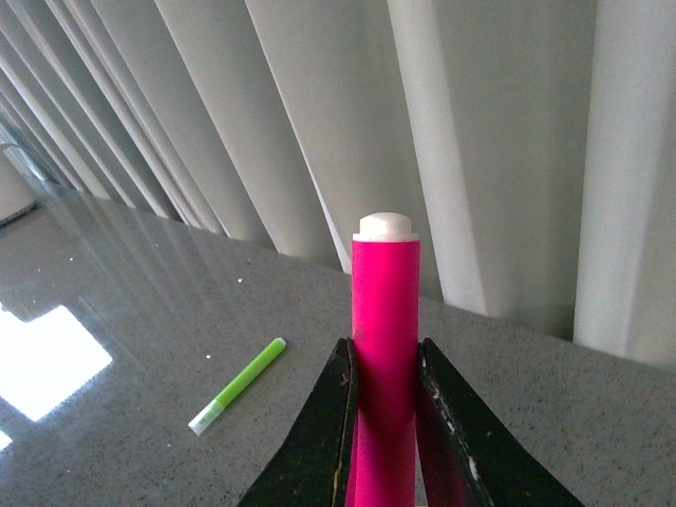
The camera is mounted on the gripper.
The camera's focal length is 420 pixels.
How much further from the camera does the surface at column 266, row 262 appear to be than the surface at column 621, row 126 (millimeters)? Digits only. 404
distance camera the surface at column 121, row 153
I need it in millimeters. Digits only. 836
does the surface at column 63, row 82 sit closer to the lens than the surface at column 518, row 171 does Nope.
